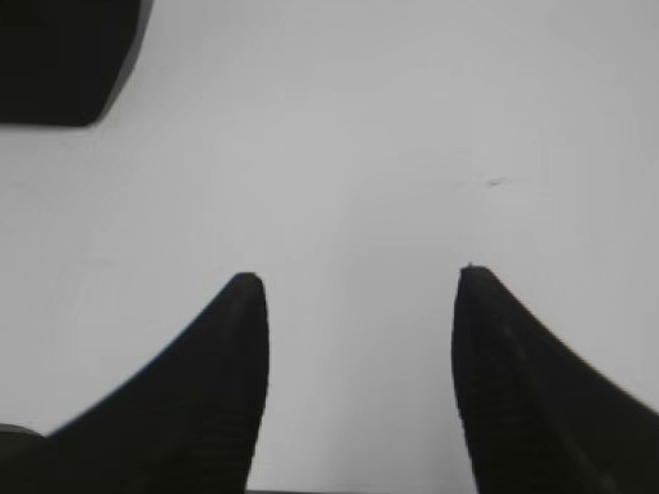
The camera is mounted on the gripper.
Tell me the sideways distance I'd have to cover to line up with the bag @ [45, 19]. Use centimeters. Best guess: 17.3 centimeters left.
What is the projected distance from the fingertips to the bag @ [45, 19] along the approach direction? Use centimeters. Around 27.0 centimeters to go.
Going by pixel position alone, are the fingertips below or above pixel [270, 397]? In the camera image, the fingertips are above pixel [270, 397].
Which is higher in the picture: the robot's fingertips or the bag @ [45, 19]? In the picture, the bag @ [45, 19] appears higher than the robot's fingertips.
